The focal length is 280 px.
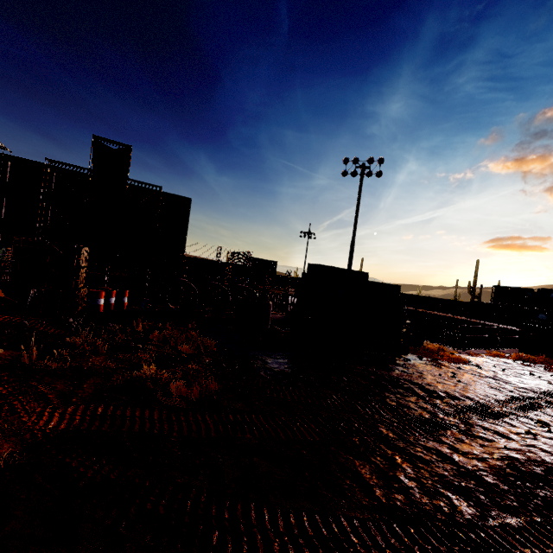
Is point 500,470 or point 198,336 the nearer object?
point 500,470

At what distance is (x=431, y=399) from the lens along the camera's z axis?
6.88m

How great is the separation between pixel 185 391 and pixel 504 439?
6.20 meters

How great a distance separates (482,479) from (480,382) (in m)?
6.31

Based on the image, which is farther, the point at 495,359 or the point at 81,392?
the point at 495,359

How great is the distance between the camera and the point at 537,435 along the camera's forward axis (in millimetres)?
5457

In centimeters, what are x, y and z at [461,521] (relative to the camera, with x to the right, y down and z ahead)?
(221, 292, 329)

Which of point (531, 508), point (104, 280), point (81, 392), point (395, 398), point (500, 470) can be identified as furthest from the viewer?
point (104, 280)

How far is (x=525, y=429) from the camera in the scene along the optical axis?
5.84 m

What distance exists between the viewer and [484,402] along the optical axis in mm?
6973

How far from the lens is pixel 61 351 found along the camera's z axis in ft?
21.5

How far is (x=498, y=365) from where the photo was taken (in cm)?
1179

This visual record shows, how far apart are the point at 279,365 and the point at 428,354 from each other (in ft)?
23.8

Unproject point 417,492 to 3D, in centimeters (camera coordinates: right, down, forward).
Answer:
(188, 286, 367)

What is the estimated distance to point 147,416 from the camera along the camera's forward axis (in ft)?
15.0

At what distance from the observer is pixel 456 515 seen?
337cm

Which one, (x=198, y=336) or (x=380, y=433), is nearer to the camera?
(x=380, y=433)

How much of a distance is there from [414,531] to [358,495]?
0.65 meters

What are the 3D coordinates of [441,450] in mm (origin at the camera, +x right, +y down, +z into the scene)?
(2804, 2966, 4711)

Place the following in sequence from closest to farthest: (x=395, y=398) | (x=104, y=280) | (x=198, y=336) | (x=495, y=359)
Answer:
(x=395, y=398), (x=198, y=336), (x=495, y=359), (x=104, y=280)

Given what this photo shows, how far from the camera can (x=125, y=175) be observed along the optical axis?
110 feet

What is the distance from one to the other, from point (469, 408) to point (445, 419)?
1.19 metres

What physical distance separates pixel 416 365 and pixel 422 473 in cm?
653
